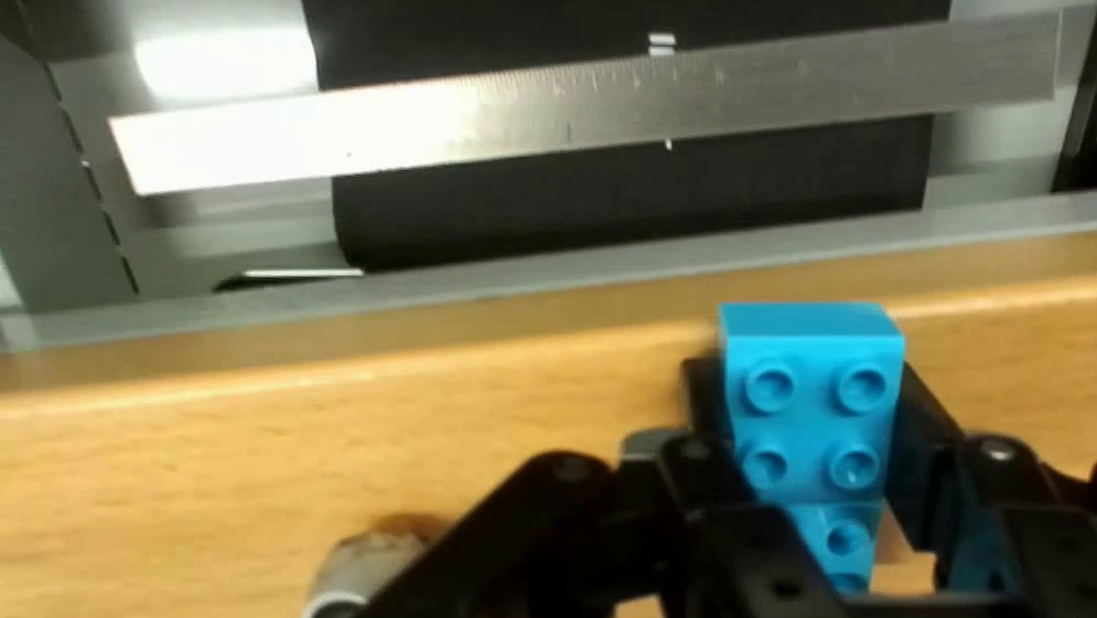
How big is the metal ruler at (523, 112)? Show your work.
Actual size ≈ 31.8 cm
Endpoints: (123, 155), (1058, 55)
Size in pixels = sqrt((1058 - 123)^2 + (155 - 55)^2) = 940 px
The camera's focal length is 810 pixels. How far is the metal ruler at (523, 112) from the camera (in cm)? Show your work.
Distance from the camera = focal length * actual size / size in pixels = 810 * 31.8 / 940 = 27.4 cm
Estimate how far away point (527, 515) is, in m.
0.107
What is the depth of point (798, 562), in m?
0.093
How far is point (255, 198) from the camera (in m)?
0.309
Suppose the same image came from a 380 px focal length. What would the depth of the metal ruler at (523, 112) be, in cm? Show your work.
Distance from the camera = focal length * actual size / size in pixels = 380 * 31.8 / 940 = 12.9 cm
